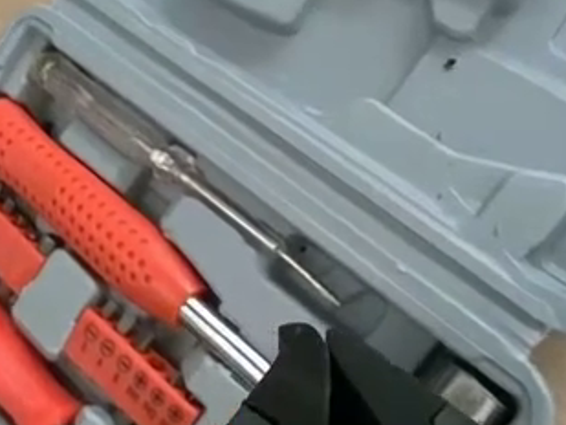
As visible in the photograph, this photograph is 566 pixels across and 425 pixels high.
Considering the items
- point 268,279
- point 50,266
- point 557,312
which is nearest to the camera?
point 557,312

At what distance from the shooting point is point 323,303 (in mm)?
161

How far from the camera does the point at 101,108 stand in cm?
19.0

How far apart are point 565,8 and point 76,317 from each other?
0.542ft

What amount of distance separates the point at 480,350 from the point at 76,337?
12.1 cm

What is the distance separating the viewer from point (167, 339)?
17.9 centimetres

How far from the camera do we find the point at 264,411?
0.070m

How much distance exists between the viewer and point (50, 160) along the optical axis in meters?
0.189

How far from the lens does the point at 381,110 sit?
169mm

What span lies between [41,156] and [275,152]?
78 mm

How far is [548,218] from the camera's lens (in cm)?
14.9

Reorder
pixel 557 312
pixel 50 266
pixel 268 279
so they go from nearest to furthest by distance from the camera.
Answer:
pixel 557 312, pixel 268 279, pixel 50 266

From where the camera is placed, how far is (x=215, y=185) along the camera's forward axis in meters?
0.176

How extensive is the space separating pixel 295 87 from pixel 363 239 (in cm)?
5.8

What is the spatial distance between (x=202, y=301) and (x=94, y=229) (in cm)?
4.1

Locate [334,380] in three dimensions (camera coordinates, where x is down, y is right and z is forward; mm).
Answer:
(24, 7, 84)

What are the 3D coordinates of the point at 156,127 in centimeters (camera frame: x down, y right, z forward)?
(-2.6, -3.9, 18.4)

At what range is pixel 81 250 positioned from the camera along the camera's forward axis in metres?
0.183

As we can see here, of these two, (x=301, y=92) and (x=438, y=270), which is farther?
(x=301, y=92)

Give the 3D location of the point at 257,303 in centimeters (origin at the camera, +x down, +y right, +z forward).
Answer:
(2.6, -0.7, 16.7)

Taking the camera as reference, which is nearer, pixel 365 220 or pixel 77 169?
pixel 365 220

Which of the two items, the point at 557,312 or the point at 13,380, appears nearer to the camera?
the point at 557,312
